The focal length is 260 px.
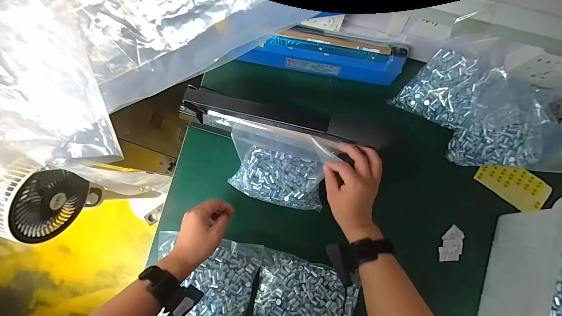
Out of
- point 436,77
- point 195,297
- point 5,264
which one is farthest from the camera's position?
point 5,264

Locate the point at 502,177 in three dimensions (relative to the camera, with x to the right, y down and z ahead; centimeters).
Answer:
(53.2, 4.8, 61.4)

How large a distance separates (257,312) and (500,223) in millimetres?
589

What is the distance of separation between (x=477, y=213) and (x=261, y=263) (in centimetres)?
51.8

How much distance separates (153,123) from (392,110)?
25.57 inches

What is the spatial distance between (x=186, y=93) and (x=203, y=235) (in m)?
0.262

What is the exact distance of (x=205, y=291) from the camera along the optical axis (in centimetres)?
52.8

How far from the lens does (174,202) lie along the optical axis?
0.595 metres

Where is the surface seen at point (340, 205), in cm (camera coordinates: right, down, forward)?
(10.2, 8.2, 43.8)

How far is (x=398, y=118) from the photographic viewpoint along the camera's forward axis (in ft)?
2.056

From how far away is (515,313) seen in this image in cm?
46.1

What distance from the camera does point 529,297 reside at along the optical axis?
444 millimetres

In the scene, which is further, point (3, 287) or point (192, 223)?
point (3, 287)

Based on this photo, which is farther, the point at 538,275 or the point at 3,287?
the point at 3,287

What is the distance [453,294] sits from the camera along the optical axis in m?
0.575

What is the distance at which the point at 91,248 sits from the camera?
4.088 feet

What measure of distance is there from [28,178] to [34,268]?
1.019m

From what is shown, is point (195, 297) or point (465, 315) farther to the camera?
point (465, 315)

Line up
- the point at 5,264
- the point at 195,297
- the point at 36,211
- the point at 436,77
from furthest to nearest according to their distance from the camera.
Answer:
the point at 5,264 → the point at 36,211 → the point at 436,77 → the point at 195,297

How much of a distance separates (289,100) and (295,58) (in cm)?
15.8

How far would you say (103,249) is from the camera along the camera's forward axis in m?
1.242

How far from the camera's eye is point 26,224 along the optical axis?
1.983 feet

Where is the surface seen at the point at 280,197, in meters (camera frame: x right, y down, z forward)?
(0.000, 0.081, 0.523)
